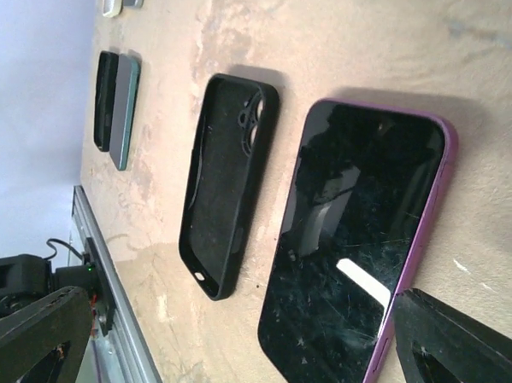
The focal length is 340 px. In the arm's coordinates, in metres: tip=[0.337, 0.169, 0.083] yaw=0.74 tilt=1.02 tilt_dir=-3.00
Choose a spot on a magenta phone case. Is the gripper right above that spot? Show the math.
Magenta phone case: at (444, 171)
Where the gripper would land: (371, 278)
Error right in the image ≈ 0.028 m
Error up in the image ≈ 0.041 m
Image right, in the arm's axes = (cos(yaw), sin(yaw)) = (cos(0.74), sin(0.74)) = (0.738, 0.674)
Image up, in the arm's axes = (-sin(yaw), cos(yaw)) = (-0.674, 0.738)
Move = error right * image right + error up * image up = 0.028 * (0.738, 0.674) + 0.041 * (-0.674, 0.738) = (-0.007, 0.049) m
Goal = tip + move = (0.337, 0.169) + (-0.007, 0.049) = (0.330, 0.218) m
Distance to move = sqrt((-0.007)^2 + 0.049^2) = 0.049 m
Lined up (within 0.02 m)? 0.049 >= 0.02, so no
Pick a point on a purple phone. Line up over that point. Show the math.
Purple phone: at (372, 171)
Where the gripper would land: (371, 278)
Error right in the image ≈ 0.002 m
Error up in the image ≈ 0.043 m
Image right, in the arm's axes = (cos(yaw), sin(yaw)) = (cos(0.74), sin(0.74)) = (0.738, 0.674)
Image up, in the arm's axes = (-sin(yaw), cos(yaw)) = (-0.674, 0.738)
Move = error right * image right + error up * image up = 0.002 * (0.738, 0.674) + 0.043 * (-0.674, 0.738) = (-0.028, 0.033) m
Goal = tip + move = (0.337, 0.169) + (-0.028, 0.033) = (0.309, 0.202) m
Distance to move = sqrt((-0.028)^2 + 0.033^2) = 0.043 m
Lined up before moving (within 0.02 m)? 0.043 >= 0.02, so no
